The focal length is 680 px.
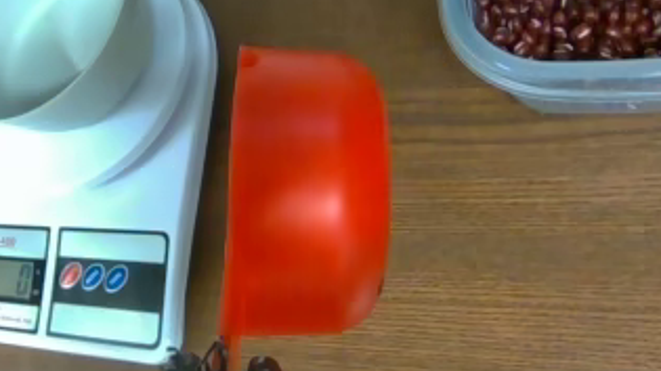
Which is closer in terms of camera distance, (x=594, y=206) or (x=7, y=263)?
(x=594, y=206)

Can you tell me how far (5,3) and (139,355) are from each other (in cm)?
20.8

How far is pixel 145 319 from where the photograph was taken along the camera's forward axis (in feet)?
1.061

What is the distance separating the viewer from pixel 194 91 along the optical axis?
345mm

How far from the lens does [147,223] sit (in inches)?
13.08

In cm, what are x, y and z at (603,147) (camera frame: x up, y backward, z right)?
(1.7, -30.6, 11.4)

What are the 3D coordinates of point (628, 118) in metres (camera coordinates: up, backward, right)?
(0.029, -0.306, 0.124)

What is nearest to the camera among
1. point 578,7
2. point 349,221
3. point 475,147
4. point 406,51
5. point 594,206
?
point 349,221

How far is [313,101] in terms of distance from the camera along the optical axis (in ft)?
0.319

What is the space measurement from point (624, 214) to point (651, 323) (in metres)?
0.043

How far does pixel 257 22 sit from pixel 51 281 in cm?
18.0

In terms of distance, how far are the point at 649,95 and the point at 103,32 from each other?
25.7cm

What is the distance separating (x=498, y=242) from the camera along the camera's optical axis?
1.008 ft

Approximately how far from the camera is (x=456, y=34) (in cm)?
26.0

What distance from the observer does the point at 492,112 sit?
0.324 meters

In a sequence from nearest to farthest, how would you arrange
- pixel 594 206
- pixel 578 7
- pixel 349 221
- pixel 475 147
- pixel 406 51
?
pixel 349 221, pixel 578 7, pixel 594 206, pixel 475 147, pixel 406 51

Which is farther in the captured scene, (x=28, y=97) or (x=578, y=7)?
(x=28, y=97)

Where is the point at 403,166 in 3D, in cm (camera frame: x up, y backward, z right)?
(0.9, -32.9, 3.3)

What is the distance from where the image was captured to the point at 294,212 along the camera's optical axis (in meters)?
0.094

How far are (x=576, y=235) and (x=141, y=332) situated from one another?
199 millimetres

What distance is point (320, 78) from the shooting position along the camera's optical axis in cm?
9.9

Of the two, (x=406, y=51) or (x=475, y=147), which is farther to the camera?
(x=406, y=51)
